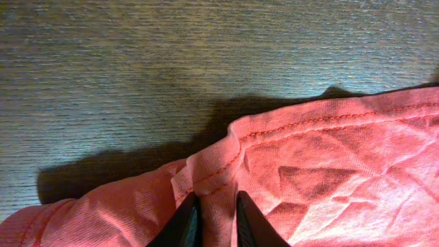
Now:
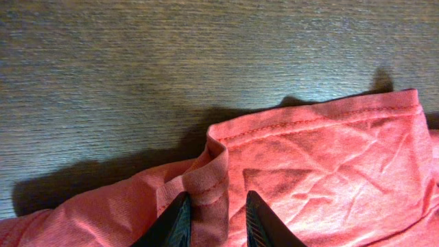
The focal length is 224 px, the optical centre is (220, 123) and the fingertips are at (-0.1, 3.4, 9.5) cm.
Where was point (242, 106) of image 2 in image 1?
[281, 96]
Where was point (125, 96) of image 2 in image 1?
[154, 81]
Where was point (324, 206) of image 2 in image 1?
[366, 212]
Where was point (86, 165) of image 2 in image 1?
[111, 155]
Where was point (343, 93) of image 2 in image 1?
[398, 85]
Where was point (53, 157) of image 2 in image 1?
[77, 145]
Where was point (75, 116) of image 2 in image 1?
[101, 102]
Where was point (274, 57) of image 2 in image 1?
[321, 41]
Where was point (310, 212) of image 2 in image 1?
[350, 217]
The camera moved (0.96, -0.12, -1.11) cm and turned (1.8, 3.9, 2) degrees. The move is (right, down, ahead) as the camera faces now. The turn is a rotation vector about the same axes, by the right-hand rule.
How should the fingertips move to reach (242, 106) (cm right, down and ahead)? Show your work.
In image 1: (281, 96)
Lens distortion: small
With the camera's turn undone = (281, 96) rotated by (-1.8, -3.9, -2) degrees = (264, 102)
Shift in x = 264 − 242 = 22 px
Pixels from centre = 264 − 220 = 44 px
Depth = (focal length × move right − pixels from centre × move ahead) ÷ shift = (224 × 0.96 − 44 × (-1.11)) ÷ 22 = (215.04 − (-48.84)) ÷ 22 = 263.88 ÷ 22 = 12.0 cm
Right of the camera = (x − centre x) × depth ÷ focal length = (242 − 220) × 12.0 ÷ 224 = 1.2 cm
Down from the camera = (y − centre y) × depth ÷ focal length = (106 − 123) × 12.0 ÷ 224 = -0.9 cm
Offset = (right, down, depth) − fingertips = (1.2, -0.9, 12.0) − (-0.1, 3.4, 9.5) = (1.3, -4.3, 2.5) cm
Between the fingers? no
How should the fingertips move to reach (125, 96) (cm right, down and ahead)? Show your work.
In image 1: (154, 81)
Lens distortion: small
With the camera's turn undone = (154, 81) rotated by (-1.8, -3.9, -2) degrees = (136, 90)
Shift in x = 136 − 125 = 11 px
Pixels from centre = 136 − 220 = -84 px
Depth = (focal length × move right − pixels from centre × move ahead) ÷ shift = (224 × 0.96 − (-84) × (-1.11)) ÷ 11 = (215.04 − 93.24) ÷ 11 = 121.8 ÷ 11 = 11.1 cm
Right of the camera = (x − centre x) × depth ÷ focal length = (125 − 220) × 11.1 ÷ 224 = -4.7 cm
Down from the camera = (y − centre y) × depth ÷ focal length = (96 − 123) × 11.1 ÷ 224 = -1.3 cm
Offset = (right, down, depth) − fingertips = (-4.7, -1.3, 11.1) − (-0.1, 3.4, 9.5) = (-4.6, -4.7, 1.6) cm
Between the fingers? no
